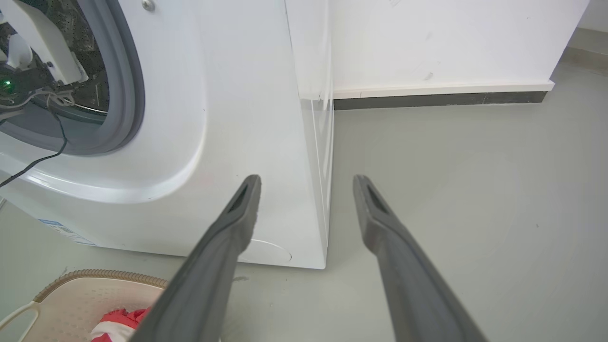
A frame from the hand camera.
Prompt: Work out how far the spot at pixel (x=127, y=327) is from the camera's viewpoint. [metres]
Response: 0.371 metres

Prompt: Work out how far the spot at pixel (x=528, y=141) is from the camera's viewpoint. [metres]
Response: 0.623 metres

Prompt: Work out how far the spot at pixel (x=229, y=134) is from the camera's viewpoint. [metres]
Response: 0.221 metres

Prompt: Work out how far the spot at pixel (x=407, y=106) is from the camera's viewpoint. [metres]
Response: 0.809 metres

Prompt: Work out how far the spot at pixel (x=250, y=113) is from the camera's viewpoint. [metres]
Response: 0.201 metres

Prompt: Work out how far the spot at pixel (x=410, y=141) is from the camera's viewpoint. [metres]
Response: 0.696 metres

